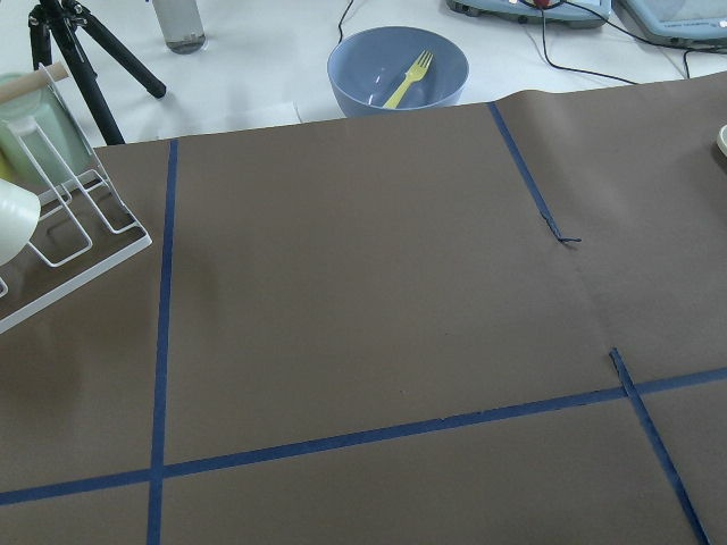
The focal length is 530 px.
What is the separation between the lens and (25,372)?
0.465 meters

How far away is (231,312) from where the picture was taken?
50.0 cm

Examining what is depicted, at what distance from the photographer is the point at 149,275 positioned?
524mm

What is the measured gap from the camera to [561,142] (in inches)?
24.82

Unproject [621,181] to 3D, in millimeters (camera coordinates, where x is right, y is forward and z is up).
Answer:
(290, 594, 106)

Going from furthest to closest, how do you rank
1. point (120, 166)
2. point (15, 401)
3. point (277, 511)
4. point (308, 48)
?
point (308, 48), point (120, 166), point (15, 401), point (277, 511)

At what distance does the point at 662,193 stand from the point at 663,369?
22.1cm

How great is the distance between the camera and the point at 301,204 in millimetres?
576

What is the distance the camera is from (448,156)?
61.8cm

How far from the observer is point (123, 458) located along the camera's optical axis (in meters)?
0.424

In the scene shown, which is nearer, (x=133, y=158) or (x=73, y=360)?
(x=73, y=360)

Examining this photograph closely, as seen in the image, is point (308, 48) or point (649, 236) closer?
point (649, 236)

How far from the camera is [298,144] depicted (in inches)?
24.78

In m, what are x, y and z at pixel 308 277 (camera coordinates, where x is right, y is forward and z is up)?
(-0.055, 0.522, -0.002)

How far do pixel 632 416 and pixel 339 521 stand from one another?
25.6 cm

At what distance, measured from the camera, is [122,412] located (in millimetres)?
445

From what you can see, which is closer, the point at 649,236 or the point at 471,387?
the point at 471,387

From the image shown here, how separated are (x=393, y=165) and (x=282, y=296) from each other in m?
0.211

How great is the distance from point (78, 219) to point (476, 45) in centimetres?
70.1

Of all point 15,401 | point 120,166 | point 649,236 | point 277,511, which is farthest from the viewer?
point 120,166

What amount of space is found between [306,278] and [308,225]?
0.224ft

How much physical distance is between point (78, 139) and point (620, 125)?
603 mm

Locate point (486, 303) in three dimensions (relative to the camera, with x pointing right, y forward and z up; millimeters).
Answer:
(117, 505, -27)
